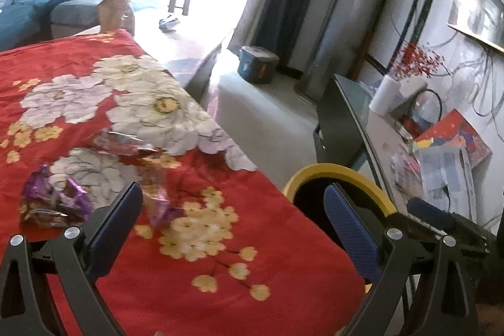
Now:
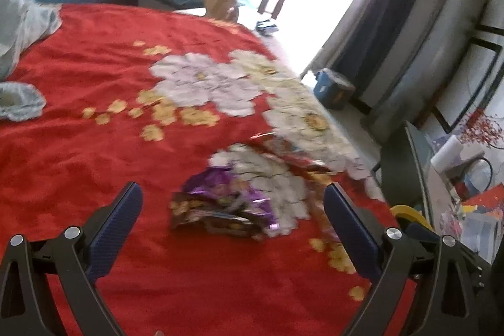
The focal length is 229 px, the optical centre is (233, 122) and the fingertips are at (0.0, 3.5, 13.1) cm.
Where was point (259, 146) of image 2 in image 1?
[92, 145]
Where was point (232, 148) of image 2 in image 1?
[71, 152]
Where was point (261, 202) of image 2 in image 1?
[79, 196]
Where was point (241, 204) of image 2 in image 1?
[56, 200]
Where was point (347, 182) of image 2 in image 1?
[199, 159]
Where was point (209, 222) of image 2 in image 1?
[36, 218]
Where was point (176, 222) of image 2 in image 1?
[20, 221]
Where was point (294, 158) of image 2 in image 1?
[120, 148]
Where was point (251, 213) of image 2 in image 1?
[65, 206]
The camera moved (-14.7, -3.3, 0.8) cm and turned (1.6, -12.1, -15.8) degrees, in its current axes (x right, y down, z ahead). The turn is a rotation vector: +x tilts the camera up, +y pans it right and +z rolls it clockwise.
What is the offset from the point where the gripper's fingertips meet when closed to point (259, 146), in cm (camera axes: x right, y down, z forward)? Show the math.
Same point in image 1: (92, 145)
Lens distortion: too large to triangulate
Estimated depth: about 25.3 cm
Right of the camera = (x - centre x) * depth / focal length = (259 - 233) * 25.3 / 229 = 2.9 cm
Down from the camera = (y - centre y) * depth / focal length = (146 - 122) * 25.3 / 229 = 2.7 cm
Offset = (right, down, depth) - fingertips = (2.9, 2.7, 25.3) - (0.0, 3.5, 13.1) = (2.9, -0.8, 12.2) cm
If I closed now, would that point be between the fingertips? no
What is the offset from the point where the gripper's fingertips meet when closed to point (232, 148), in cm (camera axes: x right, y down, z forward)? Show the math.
Same point in image 1: (71, 152)
Lens distortion: too large to triangulate
Estimated depth: about 24.7 cm
Right of the camera = (x - centre x) * depth / focal length = (232 - 233) * 24.7 / 229 = -0.1 cm
Down from the camera = (y - centre y) * depth / focal length = (148 - 122) * 24.7 / 229 = 2.8 cm
Offset = (right, down, depth) - fingertips = (-0.1, 2.8, 24.7) - (0.0, 3.5, 13.1) = (-0.1, -0.7, 11.6) cm
If I closed now, would that point be between the fingertips? no
